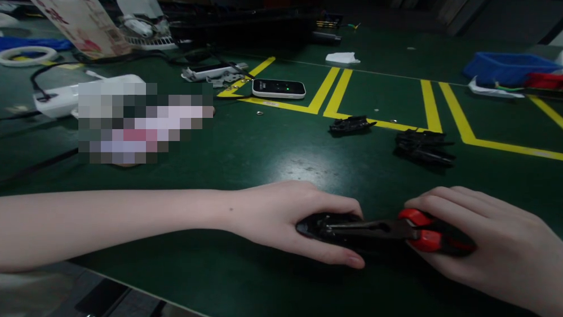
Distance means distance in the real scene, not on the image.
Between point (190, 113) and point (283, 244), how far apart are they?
281 mm

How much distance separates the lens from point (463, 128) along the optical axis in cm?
29.9

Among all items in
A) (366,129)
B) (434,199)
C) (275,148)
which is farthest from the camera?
(366,129)

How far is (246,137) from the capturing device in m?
0.267

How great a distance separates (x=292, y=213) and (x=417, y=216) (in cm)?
10.0

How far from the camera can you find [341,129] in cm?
27.6

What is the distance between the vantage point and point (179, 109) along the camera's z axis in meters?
0.288

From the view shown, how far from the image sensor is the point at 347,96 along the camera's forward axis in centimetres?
36.9

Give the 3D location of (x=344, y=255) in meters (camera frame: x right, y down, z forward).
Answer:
(0.044, 0.090, 0.122)

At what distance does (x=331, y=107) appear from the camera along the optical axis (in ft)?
1.091

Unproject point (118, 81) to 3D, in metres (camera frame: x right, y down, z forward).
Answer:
(-0.298, -0.187, 0.339)

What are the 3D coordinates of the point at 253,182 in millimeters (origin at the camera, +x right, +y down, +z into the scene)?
(-33, 38, 214)

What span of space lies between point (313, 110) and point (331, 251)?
0.938ft

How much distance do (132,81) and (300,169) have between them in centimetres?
39.2

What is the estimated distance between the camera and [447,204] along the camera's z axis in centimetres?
13.2

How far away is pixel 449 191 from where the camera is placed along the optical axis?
14.8cm

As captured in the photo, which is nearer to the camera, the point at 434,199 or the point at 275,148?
the point at 434,199

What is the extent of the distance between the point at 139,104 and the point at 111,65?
203mm

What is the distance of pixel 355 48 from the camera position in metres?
0.576

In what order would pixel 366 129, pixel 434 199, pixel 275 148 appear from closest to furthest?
pixel 434 199 < pixel 275 148 < pixel 366 129

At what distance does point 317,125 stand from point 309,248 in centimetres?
23.1

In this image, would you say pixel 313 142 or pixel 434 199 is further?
pixel 313 142
